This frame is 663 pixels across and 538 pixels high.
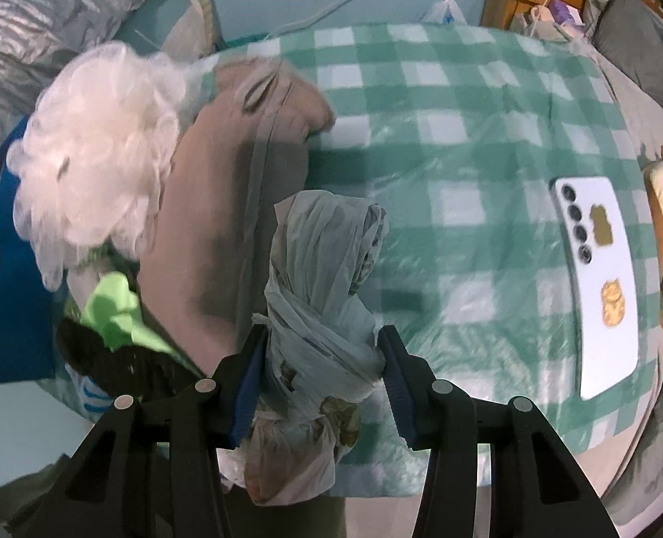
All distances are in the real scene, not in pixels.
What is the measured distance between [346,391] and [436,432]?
0.138 ft

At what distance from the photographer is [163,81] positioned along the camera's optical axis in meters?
0.12

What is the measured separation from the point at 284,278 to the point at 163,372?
10.7cm

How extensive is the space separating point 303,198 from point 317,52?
19.7 cm

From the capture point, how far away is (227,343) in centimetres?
14.9

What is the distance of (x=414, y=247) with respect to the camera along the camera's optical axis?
16.5cm

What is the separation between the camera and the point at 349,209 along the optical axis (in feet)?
0.30

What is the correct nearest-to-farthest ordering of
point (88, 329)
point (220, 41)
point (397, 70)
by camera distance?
point (88, 329) < point (397, 70) < point (220, 41)

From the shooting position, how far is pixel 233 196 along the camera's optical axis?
5.75 inches

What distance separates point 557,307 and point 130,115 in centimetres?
28.1

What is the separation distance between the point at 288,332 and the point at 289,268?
2.2 centimetres

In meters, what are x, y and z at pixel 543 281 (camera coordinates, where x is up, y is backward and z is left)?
(-0.009, -0.146, -0.137)

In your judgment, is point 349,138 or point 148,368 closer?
point 148,368

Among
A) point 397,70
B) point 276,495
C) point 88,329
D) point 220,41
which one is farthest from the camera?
point 220,41

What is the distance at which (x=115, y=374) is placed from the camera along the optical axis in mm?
121

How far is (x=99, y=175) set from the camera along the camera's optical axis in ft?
0.32

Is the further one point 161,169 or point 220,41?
point 220,41

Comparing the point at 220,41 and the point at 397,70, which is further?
the point at 220,41

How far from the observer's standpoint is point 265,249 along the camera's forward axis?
0.490ft

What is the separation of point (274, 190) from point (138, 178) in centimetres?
8.0

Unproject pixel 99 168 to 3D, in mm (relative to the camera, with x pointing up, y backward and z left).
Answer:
(49, -98, 114)

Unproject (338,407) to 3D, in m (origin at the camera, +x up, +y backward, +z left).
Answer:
(-0.054, -0.101, -0.003)

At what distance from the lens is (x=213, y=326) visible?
0.492 ft
